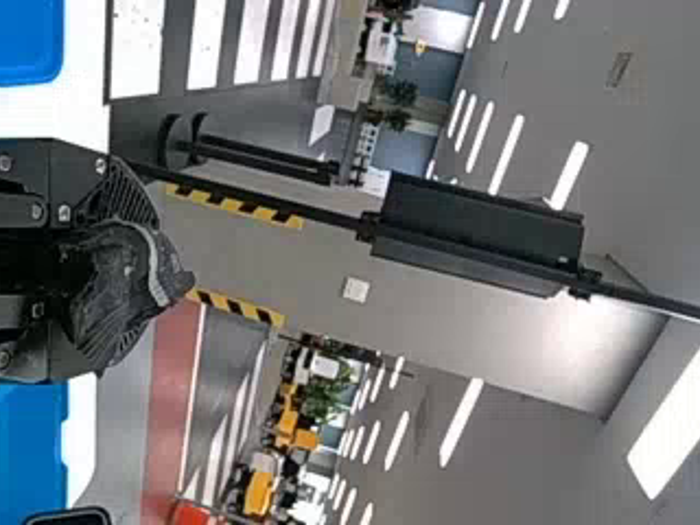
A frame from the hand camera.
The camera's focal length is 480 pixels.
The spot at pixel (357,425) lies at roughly 978.6 centimetres from the camera.
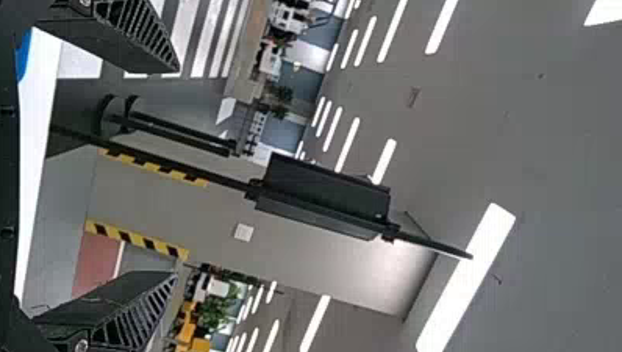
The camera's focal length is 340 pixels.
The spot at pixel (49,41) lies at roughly 51.9 centimetres from the camera.
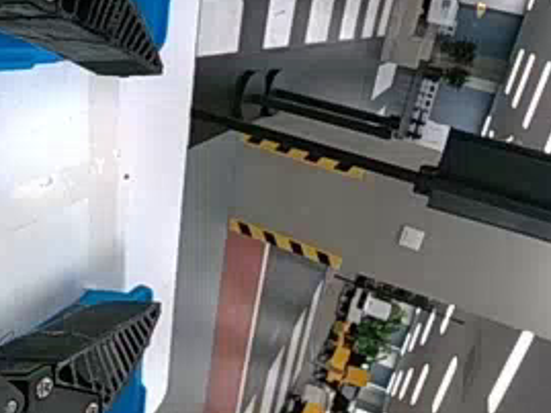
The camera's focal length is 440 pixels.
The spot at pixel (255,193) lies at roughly 278.8 centimetres from the camera.
